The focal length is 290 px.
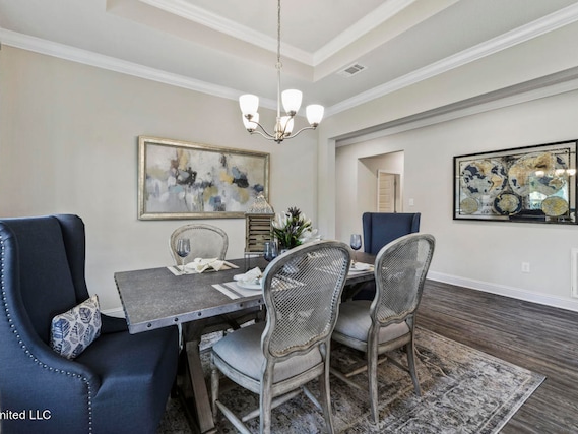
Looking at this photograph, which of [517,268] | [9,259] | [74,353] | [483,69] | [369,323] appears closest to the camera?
[9,259]

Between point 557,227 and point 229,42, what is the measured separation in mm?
4336

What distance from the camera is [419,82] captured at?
3348 mm

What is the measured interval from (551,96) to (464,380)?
3.57 metres

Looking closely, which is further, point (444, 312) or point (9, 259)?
point (444, 312)

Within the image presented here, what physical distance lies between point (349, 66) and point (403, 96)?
849 millimetres

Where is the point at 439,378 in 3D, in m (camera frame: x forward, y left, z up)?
(2.02, -1.04, -1.12)

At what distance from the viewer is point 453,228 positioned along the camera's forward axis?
15.0 ft

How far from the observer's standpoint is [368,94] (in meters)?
3.84

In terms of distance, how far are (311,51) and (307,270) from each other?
3020 mm

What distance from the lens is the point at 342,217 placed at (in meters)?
6.62

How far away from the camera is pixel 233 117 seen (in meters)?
3.80

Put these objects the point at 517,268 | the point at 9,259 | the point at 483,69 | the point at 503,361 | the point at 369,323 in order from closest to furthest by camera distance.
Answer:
the point at 9,259 → the point at 369,323 → the point at 503,361 → the point at 483,69 → the point at 517,268

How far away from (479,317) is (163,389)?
10.7ft

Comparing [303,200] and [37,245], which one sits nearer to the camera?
[37,245]

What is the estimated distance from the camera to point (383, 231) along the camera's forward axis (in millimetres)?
2803

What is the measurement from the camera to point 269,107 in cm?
414

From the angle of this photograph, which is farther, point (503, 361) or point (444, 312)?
point (444, 312)

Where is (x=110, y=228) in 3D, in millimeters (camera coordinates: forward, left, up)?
(3007, 1889, -117)

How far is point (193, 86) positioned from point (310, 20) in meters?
1.57

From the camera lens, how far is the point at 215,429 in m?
1.51

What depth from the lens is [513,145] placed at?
3.92 metres

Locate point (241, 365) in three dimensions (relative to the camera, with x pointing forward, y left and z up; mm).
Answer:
(1334, 223, -688)
